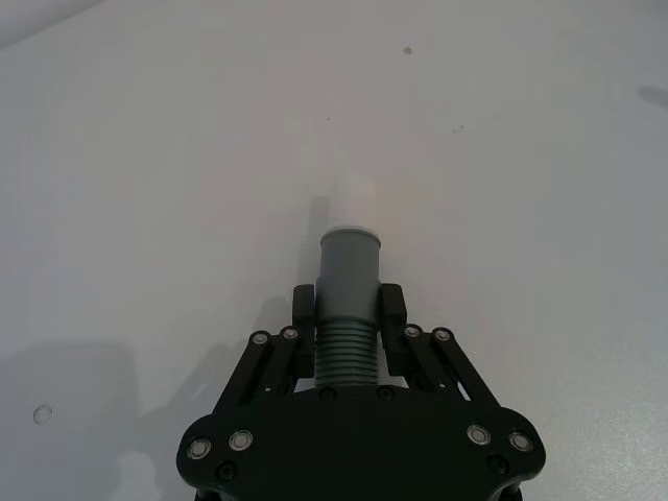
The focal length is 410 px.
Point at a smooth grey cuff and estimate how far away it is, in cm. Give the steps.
Location: (349, 261)
Edges: (321, 274), (378, 277)
Apparent span = sqrt((378 - 321)**2 + (277 - 274)**2) = 57 px
Physical span ~ 2.4 cm
Distance = focal length * physical span / apparent span = 410 * 2.4 / 57 = 17.3 cm
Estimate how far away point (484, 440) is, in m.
0.104
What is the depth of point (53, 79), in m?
0.271
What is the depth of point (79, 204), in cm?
22.6
